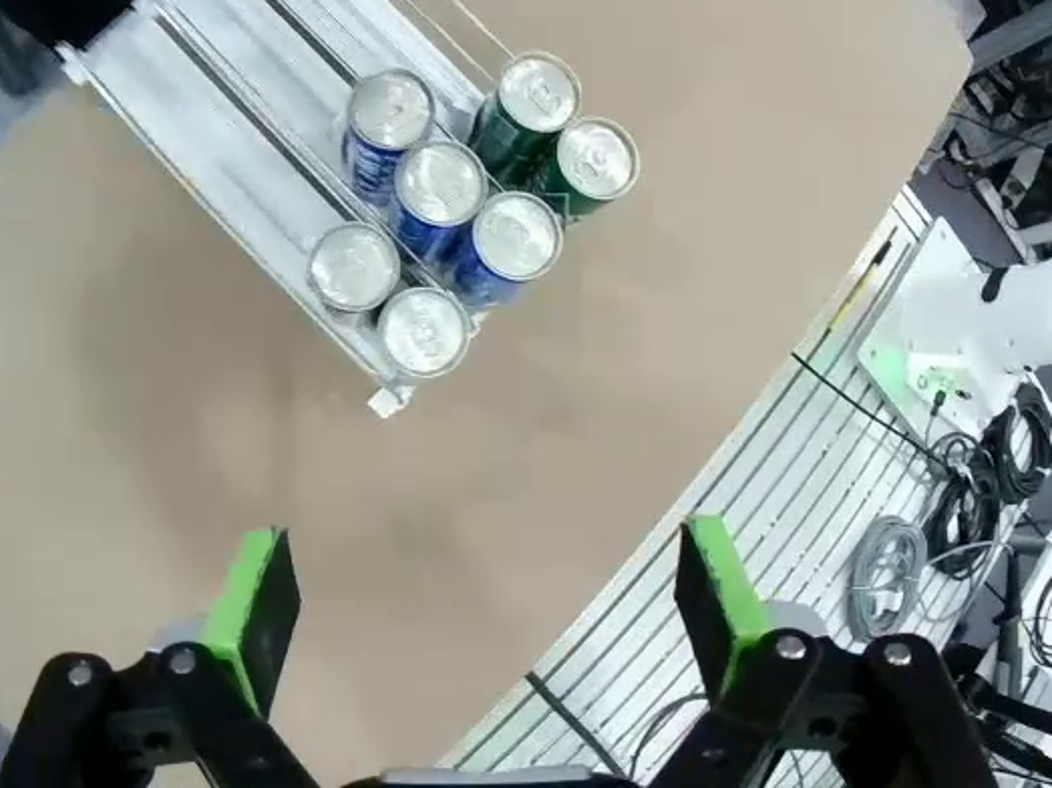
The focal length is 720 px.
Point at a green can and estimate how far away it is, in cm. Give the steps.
Position in the image: (532, 103)
Opposite edges: (495, 90), (551, 139)
Size in pixels = √((551 − 495)² + (139 − 90)²) = 74 px
Actual size ≈ 4.5 cm
Distance = focal length × actual size / size in pixels = 720 × 4.5 / 74 = 43.8 cm
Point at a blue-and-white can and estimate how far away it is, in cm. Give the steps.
Position in the image: (441, 185)
Opposite edges: (397, 165), (465, 222)
Size in pixels = √((465 − 397)² + (222 − 165)²) = 89 px
Actual size ≈ 5.1 cm
Distance = focal length × actual size / size in pixels = 720 × 5.1 / 89 = 41.3 cm
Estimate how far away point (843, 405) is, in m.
0.765
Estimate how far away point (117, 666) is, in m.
0.465
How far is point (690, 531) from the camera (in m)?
0.134
